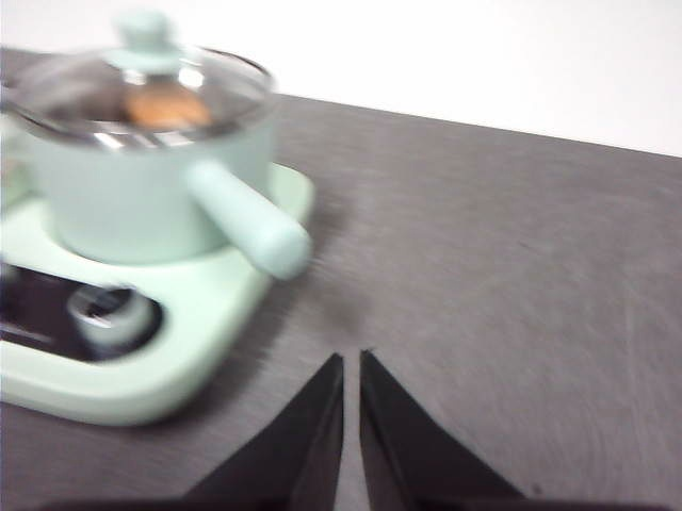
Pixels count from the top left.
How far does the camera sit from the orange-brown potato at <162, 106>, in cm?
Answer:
I'd estimate 30.1 centimeters.
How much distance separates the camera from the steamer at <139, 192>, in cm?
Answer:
I'd say 26.4 centimeters.
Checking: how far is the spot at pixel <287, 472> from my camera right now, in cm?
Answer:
It's about 7.2 centimeters away.
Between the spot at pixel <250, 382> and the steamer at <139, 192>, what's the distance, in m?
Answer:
I'd say 0.130 meters.
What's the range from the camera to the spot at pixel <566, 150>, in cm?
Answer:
61.9 centimeters from the camera.
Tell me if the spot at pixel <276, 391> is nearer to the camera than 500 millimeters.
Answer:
yes
